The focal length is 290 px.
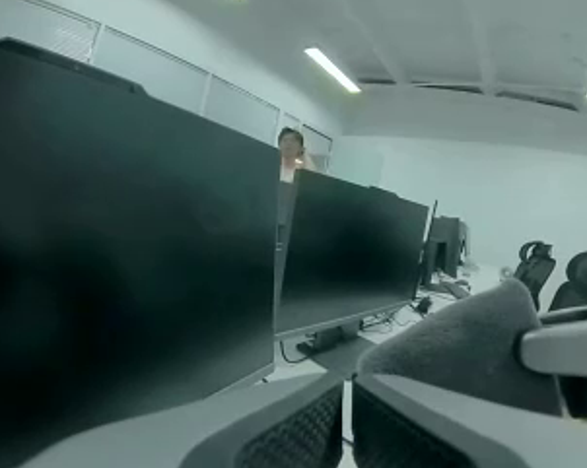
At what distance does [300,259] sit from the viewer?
532 millimetres

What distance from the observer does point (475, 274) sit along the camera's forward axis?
6.530 feet

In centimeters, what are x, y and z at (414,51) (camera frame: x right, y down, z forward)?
(164.2, -262.3, 350.0)

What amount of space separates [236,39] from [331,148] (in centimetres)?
248.6

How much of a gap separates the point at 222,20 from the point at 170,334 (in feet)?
11.816

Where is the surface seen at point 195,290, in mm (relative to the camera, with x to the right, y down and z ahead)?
(-103, 58, 303)

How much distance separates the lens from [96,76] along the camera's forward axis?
201mm

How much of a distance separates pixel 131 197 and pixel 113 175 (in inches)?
0.92

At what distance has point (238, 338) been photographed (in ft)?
1.156

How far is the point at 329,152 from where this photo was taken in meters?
4.980

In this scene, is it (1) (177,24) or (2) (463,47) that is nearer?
(1) (177,24)

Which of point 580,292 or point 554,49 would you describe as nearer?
point 580,292

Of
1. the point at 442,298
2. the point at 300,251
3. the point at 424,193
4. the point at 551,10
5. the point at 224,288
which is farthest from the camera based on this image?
the point at 424,193

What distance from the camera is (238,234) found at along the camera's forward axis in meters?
0.350

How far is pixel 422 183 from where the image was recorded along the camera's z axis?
4208mm

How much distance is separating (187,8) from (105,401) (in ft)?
11.247

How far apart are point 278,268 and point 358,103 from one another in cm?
515.1

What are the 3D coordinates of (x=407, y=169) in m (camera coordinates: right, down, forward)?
(1.792, -1.035, 4.359)

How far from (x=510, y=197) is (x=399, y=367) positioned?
453.3 cm

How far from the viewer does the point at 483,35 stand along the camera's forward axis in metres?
2.532

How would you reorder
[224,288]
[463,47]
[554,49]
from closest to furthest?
[224,288] → [554,49] → [463,47]

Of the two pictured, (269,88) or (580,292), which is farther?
(269,88)

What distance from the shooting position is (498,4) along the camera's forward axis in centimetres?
202.8
